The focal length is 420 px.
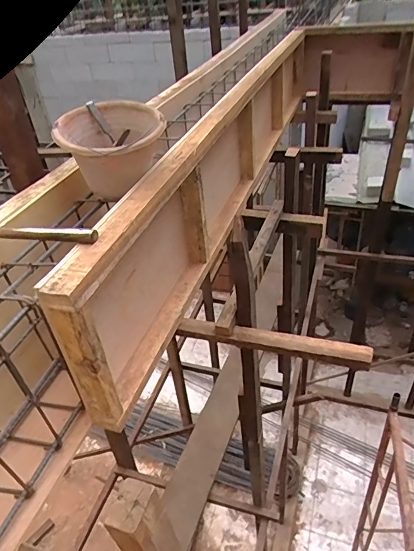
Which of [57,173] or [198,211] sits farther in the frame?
[198,211]

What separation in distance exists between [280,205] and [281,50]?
913 mm

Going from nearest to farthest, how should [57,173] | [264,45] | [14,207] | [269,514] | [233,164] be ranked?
[14,207] < [57,173] < [233,164] < [269,514] < [264,45]

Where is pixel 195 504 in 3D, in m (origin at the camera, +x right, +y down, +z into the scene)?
(-0.053, 1.047, 1.910)

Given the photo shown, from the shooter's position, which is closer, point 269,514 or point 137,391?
point 137,391

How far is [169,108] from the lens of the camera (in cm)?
146.8

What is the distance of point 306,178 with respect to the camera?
2.156 metres

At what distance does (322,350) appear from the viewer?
1042 millimetres

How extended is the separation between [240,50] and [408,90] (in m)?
0.996

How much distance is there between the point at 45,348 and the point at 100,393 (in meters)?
0.232

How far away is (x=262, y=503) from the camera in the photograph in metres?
1.786

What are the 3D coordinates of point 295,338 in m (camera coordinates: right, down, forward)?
(0.227, 0.161, 1.068)

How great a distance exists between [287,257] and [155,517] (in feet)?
4.113

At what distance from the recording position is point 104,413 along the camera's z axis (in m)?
0.868

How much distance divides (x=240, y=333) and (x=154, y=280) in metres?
0.267

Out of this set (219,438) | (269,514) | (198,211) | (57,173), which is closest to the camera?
(57,173)

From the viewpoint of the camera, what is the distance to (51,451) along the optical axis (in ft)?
2.846

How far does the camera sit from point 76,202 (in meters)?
1.038

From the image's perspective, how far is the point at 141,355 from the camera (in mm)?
1030

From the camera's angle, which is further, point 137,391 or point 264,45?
point 264,45

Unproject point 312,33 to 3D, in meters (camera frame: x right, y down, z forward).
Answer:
(0.558, -1.278, 2.204)

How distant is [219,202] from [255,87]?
17.23 inches

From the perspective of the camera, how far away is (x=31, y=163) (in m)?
1.059
